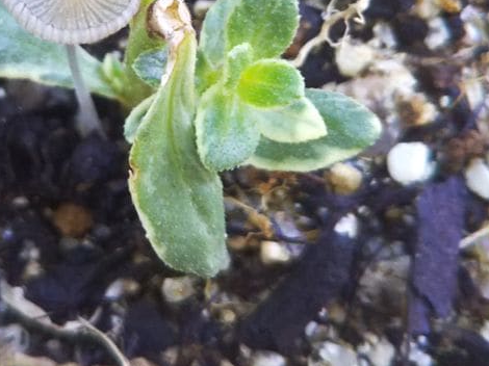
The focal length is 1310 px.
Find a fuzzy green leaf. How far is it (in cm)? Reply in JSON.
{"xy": [177, 175], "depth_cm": 16.8}
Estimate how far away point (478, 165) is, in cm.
18.9
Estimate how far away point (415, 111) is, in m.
0.193
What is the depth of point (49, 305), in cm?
18.5
